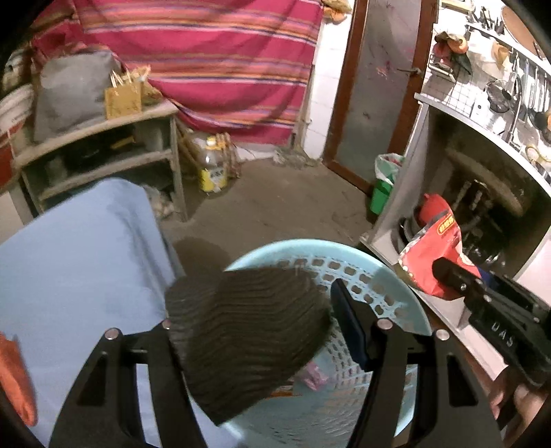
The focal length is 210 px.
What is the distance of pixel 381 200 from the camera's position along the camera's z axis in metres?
0.955

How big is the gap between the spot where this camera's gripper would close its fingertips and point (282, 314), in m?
0.048

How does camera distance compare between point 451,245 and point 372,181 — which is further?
point 372,181

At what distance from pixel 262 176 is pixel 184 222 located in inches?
25.52

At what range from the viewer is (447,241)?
14.2 cm

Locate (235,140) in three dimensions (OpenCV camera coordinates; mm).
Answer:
(-273, -575, 1321)

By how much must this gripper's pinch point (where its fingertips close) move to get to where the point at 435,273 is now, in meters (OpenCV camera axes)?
(0.132, 0.004, 0.005)

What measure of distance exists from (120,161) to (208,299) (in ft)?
3.052

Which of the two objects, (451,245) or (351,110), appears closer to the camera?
(451,245)

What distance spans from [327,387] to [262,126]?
1.467 metres

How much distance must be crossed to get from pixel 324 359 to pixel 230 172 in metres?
1.187

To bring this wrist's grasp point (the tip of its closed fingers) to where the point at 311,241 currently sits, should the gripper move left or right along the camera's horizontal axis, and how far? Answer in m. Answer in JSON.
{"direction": "right", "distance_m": 0.045}

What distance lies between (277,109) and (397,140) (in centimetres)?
84.3

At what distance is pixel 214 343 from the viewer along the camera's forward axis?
6.7cm

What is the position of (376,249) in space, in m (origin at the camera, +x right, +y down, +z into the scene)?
(0.422, 0.096, 0.820)

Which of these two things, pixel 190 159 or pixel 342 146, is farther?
pixel 342 146

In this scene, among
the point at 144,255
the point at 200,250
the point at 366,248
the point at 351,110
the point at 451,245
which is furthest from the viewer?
the point at 351,110

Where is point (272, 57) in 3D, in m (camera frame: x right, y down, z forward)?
(-0.025, -1.063, 1.023)

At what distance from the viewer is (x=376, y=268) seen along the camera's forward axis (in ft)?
0.825

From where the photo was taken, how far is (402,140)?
3.588 ft

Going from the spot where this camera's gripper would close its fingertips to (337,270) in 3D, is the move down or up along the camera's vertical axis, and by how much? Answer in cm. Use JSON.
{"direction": "down", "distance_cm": 2.6}

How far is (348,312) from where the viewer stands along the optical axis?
0.289ft

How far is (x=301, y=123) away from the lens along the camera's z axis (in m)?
1.564

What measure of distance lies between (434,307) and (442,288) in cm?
71.9

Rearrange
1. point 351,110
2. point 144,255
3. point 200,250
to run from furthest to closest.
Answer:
point 351,110 → point 200,250 → point 144,255

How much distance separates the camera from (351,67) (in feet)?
3.698

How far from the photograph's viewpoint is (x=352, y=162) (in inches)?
58.69
